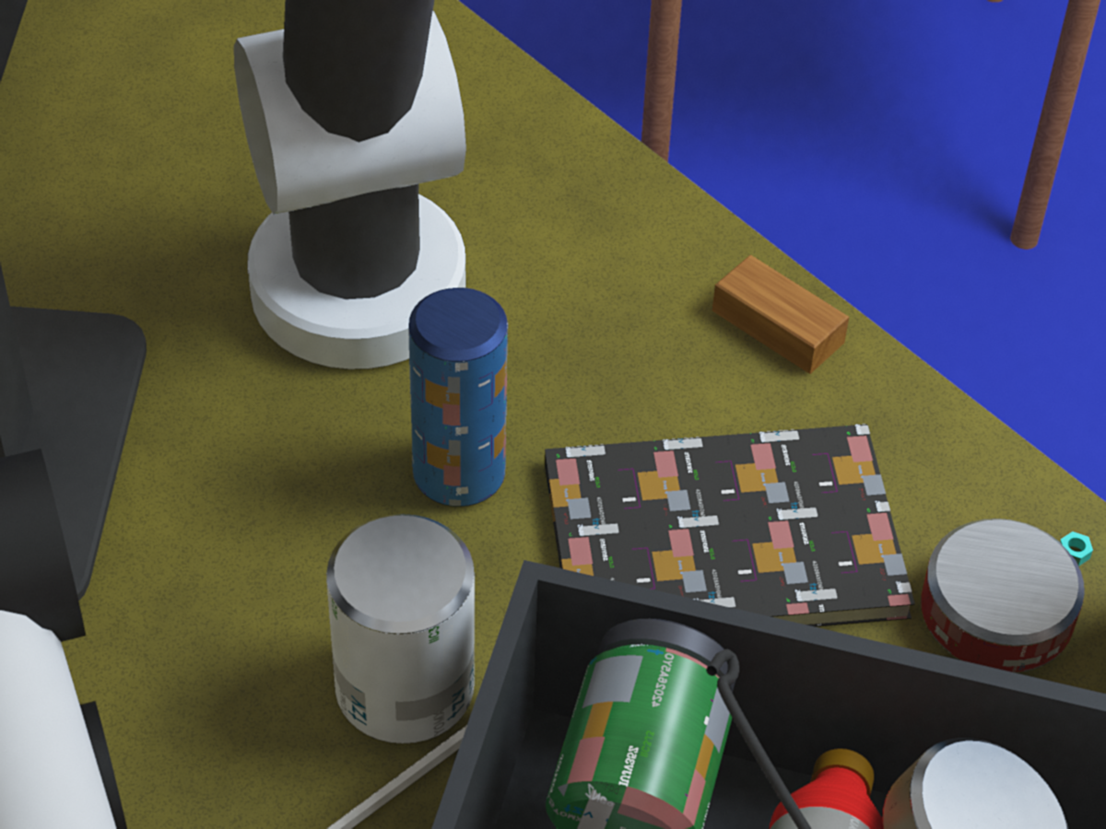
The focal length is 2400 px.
**the depth at the surface at 296,48?
[A] 1.25 metres
[B] 0.62 metres**
A

**For this image, determine the depth of the jar at 642,732.
[A] 0.53 metres
[B] 2.27 metres
[C] 1.10 metres
[D] 4.67 metres**
C

**Find the depth of the can at 1002,595.
[A] 1.29 metres
[B] 0.69 metres**
A

**Work out how far the surface at 245,165 is from the camera's viewpoint.
[A] 1.54 metres
[B] 2.51 metres**
A

**For this image, is the nut at 1078,543 less than 1.8 metres away from the camera?
[A] No
[B] Yes**
B

**depth of the surface at 337,826
[A] 3.85 metres
[B] 0.69 metres
[C] 2.17 metres
[D] 1.22 metres**
D

